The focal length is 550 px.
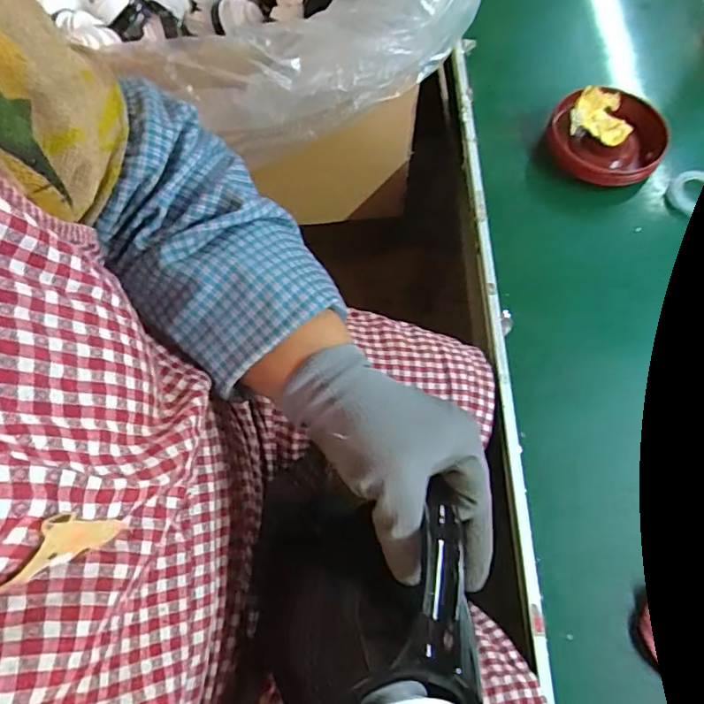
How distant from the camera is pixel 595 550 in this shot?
0.45 metres

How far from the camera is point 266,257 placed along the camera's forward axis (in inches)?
11.97

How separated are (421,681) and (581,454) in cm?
30.0

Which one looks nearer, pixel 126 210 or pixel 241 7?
pixel 126 210

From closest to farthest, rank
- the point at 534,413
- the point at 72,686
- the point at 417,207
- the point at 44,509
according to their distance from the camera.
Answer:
the point at 44,509, the point at 72,686, the point at 534,413, the point at 417,207

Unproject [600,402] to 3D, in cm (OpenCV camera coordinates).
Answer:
(23.1, 4.7, 50.6)

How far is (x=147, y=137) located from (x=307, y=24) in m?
0.34

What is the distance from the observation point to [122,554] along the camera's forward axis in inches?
8.32

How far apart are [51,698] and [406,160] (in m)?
0.66

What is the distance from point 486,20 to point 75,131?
68.4cm

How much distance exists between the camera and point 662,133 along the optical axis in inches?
23.63

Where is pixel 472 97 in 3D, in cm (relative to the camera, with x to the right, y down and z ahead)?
(14.9, -31.5, 67.6)

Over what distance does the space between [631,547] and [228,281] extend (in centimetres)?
39.3

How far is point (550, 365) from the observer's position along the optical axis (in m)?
0.52

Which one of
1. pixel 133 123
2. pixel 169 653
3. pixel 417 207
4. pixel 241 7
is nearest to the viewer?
pixel 169 653

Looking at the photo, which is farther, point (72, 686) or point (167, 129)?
point (167, 129)

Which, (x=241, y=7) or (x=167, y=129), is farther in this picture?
(x=241, y=7)

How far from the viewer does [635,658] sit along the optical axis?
41.4 cm

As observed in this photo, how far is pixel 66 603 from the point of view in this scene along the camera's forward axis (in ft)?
0.62

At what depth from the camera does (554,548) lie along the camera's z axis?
45.0cm

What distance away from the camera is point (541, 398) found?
1.655 ft

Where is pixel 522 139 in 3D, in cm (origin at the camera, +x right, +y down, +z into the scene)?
(19.8, -24.7, 63.5)

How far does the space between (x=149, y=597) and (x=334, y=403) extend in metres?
0.12
